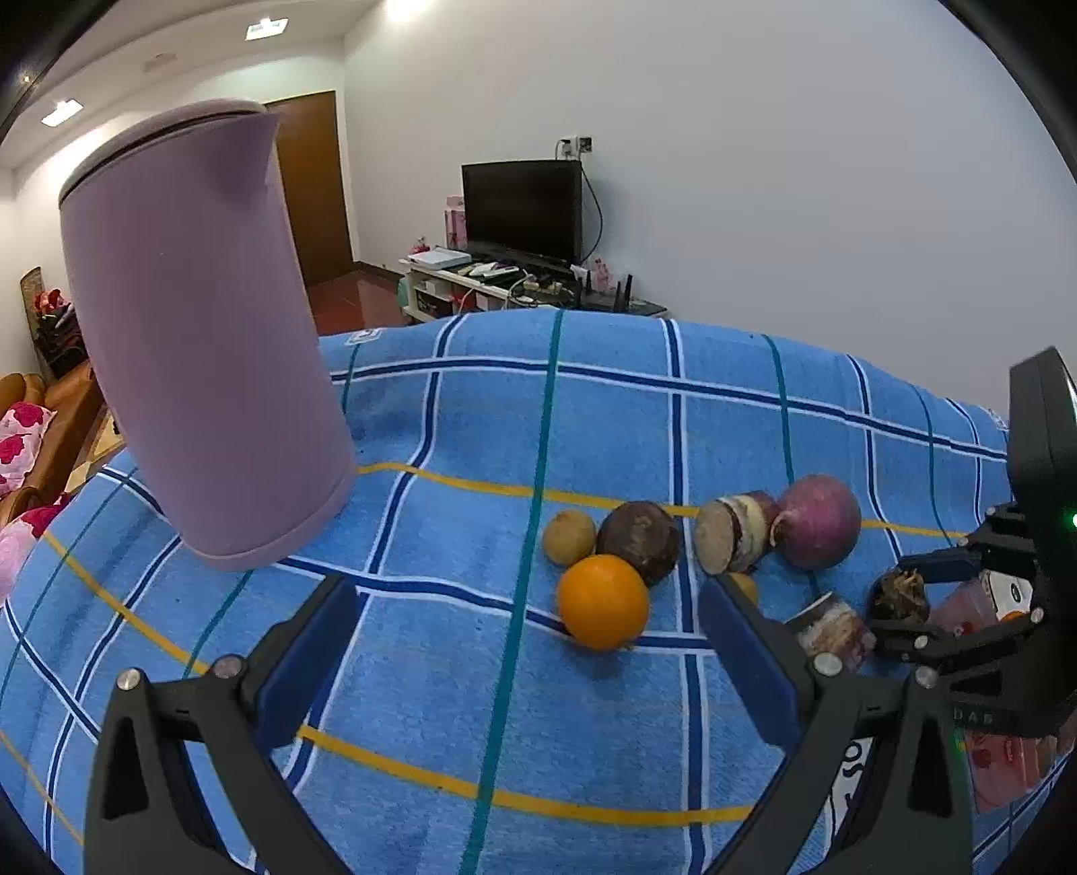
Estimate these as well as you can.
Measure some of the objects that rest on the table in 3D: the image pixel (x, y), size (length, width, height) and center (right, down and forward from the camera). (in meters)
- orange fruit: [603, 603], [0.034, 0.032, 0.022], [0.026, 0.068, 0.152] m

